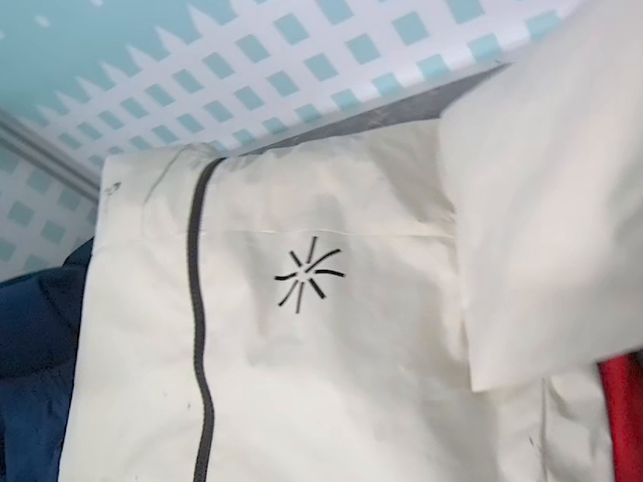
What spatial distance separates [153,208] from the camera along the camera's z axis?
44.5 centimetres

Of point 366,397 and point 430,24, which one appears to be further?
point 430,24

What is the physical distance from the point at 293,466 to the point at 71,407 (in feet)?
0.856

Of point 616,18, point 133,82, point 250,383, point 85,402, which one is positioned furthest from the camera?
point 133,82

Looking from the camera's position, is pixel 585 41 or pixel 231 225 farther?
pixel 231 225

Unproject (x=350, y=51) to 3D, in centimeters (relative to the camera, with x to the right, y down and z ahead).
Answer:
(3.8, -19.2, 59.7)

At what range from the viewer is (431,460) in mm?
254

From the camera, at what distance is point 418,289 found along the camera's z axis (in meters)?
0.311

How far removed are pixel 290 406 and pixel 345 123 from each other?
370 mm

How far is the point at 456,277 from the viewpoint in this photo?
30.6 cm

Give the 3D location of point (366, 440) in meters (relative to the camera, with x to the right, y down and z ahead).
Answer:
(0.026, 0.102, 0.276)

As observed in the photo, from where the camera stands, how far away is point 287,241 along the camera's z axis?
0.371m

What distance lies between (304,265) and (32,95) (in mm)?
650

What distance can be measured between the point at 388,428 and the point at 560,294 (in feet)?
0.390

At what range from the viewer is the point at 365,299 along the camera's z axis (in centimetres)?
31.9

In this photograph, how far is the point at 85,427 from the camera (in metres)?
0.484

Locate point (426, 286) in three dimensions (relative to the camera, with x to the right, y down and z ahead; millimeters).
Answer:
(66, 26, 310)

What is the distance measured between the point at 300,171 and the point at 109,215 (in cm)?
18.0

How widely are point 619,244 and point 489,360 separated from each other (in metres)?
0.096

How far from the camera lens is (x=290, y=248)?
1.200 ft

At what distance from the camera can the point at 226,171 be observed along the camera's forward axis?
1.384 ft

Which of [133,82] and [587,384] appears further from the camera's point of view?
[133,82]

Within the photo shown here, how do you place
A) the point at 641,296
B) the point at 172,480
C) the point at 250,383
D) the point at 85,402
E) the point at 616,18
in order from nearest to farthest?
1. the point at 616,18
2. the point at 641,296
3. the point at 250,383
4. the point at 172,480
5. the point at 85,402
